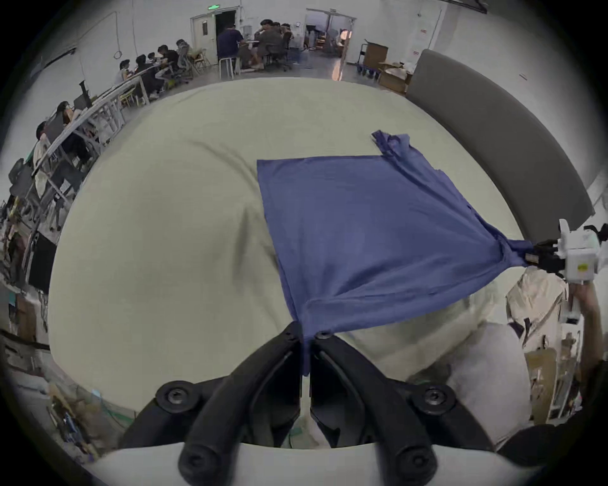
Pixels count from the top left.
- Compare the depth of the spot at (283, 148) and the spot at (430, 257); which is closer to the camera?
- Looks like the spot at (430, 257).
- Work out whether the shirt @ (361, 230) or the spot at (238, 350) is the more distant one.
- The shirt @ (361, 230), by depth.
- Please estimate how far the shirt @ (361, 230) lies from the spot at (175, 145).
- I get 58.8 centimetres.
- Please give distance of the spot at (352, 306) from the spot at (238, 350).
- Roughly 18.0 centimetres.
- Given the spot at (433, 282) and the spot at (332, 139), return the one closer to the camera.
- The spot at (433, 282) is closest.
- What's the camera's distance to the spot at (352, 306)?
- About 25.2 centimetres from the camera.
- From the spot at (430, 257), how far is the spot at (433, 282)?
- That's roughly 5.2 centimetres.
